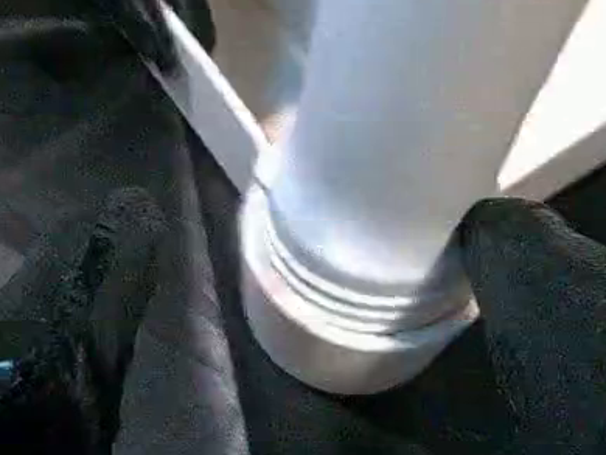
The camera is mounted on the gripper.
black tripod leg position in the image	Can't see any black tripod leg.
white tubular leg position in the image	(x=457, y=31)
